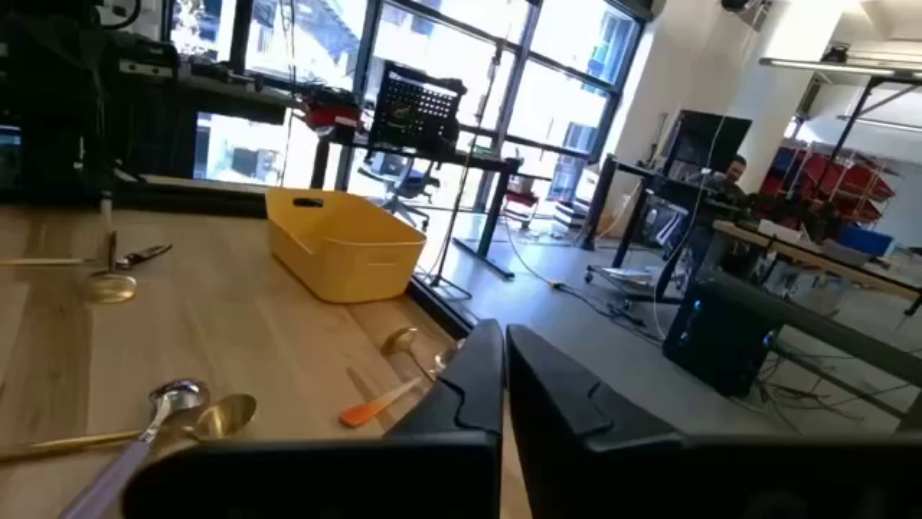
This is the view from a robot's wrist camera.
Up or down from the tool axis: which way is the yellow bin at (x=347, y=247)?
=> Down.
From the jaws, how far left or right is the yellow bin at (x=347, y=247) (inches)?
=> Left 5.5 inches.
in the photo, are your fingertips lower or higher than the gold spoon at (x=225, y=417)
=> Higher.
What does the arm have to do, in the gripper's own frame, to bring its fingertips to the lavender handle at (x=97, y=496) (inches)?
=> Left 8.3 inches, down 5.9 inches, forward 3.5 inches.
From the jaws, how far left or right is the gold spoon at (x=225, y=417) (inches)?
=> Left 6.8 inches.
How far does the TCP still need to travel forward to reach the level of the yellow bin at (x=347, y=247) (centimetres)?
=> Approx. 37.0 centimetres.
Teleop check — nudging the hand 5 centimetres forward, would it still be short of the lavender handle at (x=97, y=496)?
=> Yes.
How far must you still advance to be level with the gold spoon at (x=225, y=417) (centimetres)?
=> Approx. 15.3 centimetres.
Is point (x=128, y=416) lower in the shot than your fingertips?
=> Yes.
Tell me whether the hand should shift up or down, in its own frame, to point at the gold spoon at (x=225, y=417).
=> Down.
